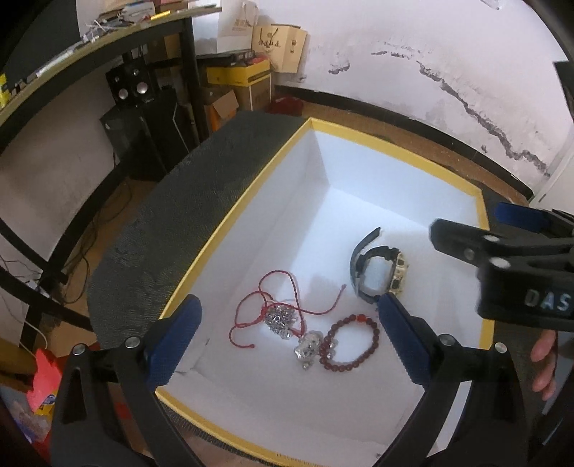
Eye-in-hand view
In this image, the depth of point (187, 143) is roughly 925 mm.
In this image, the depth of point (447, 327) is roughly 209 mm.
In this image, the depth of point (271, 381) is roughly 185 mm.
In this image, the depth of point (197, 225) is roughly 286 mm.
